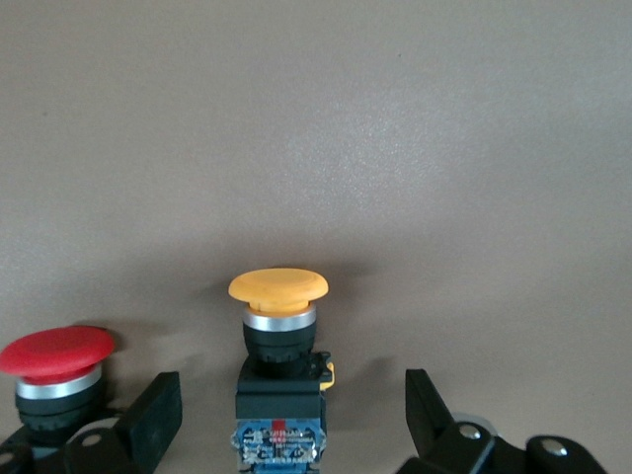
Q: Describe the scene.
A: A red mushroom-shaped push button and a yellow one, each with a silver ring and a black body, stand against a plain grey surface. The yellow one has a clear blue-tinted block with a red part beneath it. Black gripper parts reach in from the bottom edge on the left and right.
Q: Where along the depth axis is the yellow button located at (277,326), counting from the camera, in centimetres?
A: 15.1 centimeters.
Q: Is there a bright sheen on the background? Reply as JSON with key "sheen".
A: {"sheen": true}
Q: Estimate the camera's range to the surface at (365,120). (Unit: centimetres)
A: 16.8 centimeters.
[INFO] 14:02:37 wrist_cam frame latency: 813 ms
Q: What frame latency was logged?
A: 813 ms
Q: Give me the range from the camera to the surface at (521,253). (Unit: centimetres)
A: 17.3 centimeters.
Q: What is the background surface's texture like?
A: Mostly plain, with a fine speckle
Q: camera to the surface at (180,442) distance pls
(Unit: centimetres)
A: 17.7 centimeters.
